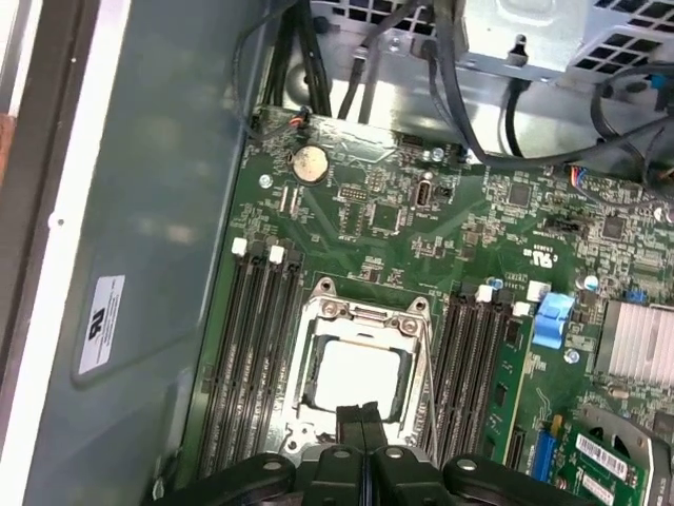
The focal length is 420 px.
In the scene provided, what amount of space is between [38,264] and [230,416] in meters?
0.172

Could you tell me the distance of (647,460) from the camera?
0.174 metres

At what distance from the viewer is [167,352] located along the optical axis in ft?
0.642

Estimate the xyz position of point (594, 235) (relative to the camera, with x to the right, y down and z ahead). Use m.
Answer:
(0.152, -0.013, 0.242)

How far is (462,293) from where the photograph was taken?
0.754ft

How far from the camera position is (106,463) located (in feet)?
0.514

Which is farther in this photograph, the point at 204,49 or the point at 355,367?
the point at 355,367

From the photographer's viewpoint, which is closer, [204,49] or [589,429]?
[204,49]

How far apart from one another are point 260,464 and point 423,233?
169mm

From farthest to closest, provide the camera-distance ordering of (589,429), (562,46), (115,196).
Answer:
(589,429) > (562,46) > (115,196)

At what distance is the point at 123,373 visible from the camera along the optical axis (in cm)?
15.3

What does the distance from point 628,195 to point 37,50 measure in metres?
0.283

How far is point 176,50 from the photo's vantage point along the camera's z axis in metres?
0.141

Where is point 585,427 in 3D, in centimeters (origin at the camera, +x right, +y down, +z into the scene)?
(12.9, 8.7, 21.3)

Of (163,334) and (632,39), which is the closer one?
(163,334)

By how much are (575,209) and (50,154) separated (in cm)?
25.4

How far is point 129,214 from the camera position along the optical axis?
13.4 cm

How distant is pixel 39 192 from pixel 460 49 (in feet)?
0.510

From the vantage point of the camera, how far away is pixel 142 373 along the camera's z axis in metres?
0.172

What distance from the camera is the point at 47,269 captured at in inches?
3.60

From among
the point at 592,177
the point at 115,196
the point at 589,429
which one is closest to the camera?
the point at 115,196

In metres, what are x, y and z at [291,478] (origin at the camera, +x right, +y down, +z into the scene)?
(-0.011, 0.054, 0.101)

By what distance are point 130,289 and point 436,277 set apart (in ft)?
0.531
